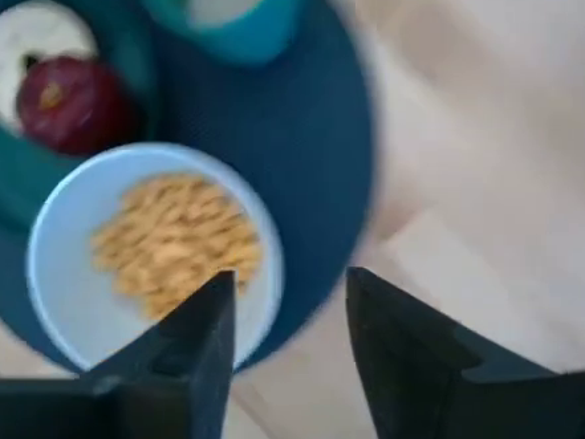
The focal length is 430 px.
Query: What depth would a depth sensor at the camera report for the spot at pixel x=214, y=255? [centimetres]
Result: Around 29.0 cm.
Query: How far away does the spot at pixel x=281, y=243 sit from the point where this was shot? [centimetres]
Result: Depth: 32.1 cm.
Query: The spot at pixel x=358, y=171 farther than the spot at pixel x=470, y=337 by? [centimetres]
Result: I'd say 24.1 cm.
